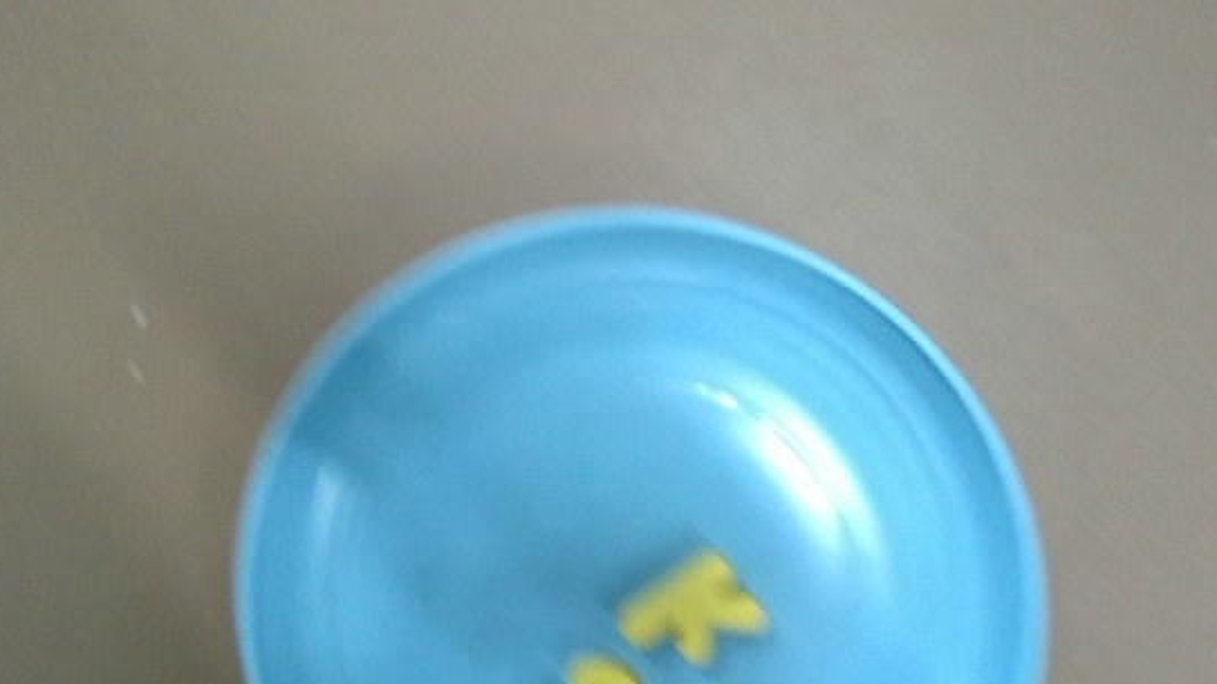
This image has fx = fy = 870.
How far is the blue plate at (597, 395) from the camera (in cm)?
21.2
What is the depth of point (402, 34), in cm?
22.6
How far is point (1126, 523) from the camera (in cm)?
22.5
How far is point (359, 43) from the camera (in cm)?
22.7
